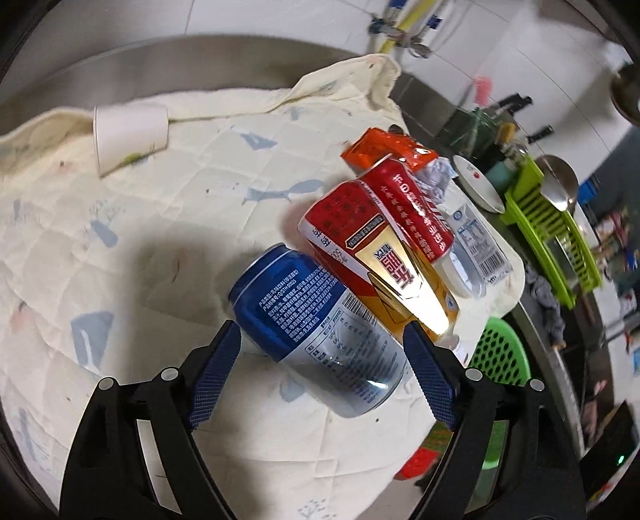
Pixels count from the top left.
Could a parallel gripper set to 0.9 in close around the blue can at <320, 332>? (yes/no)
No.
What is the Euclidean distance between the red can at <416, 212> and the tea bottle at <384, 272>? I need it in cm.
7.4 cm.
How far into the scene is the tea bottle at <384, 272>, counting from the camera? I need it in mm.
169 mm.
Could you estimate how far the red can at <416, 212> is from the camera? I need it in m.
0.205 m.
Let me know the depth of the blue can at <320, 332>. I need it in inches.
4.9 in.
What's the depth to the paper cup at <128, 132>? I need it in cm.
15.8 cm.
